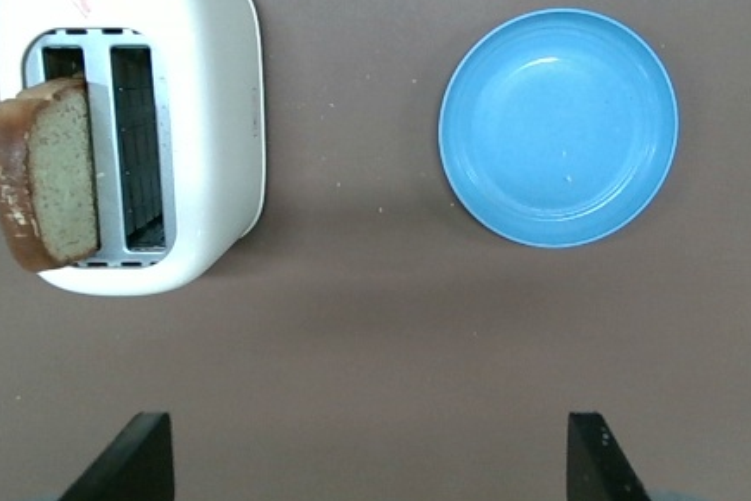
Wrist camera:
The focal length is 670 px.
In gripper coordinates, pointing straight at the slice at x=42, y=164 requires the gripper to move up.
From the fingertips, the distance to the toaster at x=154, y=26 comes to 0.316 m.
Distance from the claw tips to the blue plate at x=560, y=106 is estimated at 0.438 m.
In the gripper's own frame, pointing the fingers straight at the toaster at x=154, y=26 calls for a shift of 0.147 m left and 0.129 m up.
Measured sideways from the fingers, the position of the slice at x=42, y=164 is 0.194 m left.
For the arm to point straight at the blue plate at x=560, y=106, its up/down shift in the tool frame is 0.083 m up.
